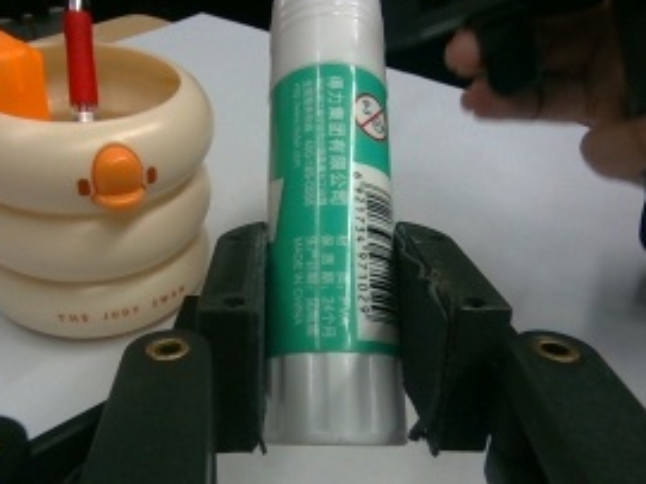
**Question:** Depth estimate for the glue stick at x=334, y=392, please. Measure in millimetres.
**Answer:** Roughly 77 millimetres from the viewpoint.

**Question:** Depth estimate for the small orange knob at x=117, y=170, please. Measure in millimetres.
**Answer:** Roughly 169 millimetres from the viewpoint.

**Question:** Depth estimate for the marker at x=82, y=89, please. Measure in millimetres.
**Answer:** Roughly 217 millimetres from the viewpoint.

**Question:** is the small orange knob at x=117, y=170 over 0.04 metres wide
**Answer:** No

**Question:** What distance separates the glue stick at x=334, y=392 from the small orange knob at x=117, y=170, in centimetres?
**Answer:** Roughly 12.0 centimetres.

